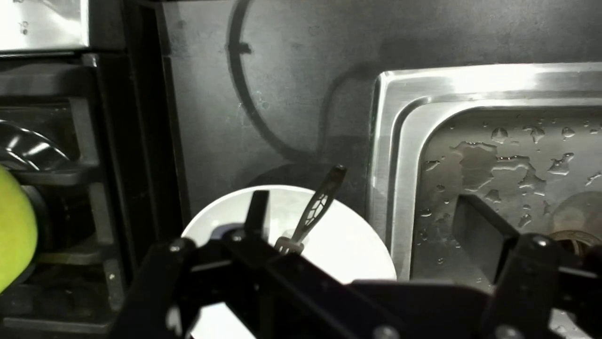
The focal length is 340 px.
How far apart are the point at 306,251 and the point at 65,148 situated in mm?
230

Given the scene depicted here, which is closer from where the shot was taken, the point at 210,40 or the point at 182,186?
the point at 210,40

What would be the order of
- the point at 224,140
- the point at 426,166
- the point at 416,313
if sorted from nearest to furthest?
the point at 416,313 < the point at 224,140 < the point at 426,166

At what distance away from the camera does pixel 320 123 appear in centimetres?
30.5

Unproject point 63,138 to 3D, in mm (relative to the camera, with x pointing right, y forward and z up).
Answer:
(-203, 295, 27)

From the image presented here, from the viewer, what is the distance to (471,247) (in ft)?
0.48

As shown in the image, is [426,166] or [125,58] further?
[426,166]

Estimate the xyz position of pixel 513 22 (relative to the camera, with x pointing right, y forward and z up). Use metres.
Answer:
(0.165, 0.268, 0.115)

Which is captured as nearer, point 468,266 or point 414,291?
point 414,291

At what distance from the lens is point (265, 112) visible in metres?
0.31

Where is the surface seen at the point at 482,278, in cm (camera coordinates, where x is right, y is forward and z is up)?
(24.9, 47.6, -15.0)

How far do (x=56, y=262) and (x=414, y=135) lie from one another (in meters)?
0.29

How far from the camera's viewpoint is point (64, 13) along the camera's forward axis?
0.22m

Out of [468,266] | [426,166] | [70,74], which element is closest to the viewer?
[70,74]

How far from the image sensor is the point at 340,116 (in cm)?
30.2

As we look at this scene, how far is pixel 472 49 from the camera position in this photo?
276 millimetres

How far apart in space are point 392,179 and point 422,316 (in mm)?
234

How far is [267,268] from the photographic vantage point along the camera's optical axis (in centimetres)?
9.1

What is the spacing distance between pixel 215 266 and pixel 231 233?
0.038ft

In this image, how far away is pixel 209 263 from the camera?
110 millimetres

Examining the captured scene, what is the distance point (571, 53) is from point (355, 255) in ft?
0.76

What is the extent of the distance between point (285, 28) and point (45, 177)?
0.20 m

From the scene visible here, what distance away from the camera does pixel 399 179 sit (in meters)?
0.31
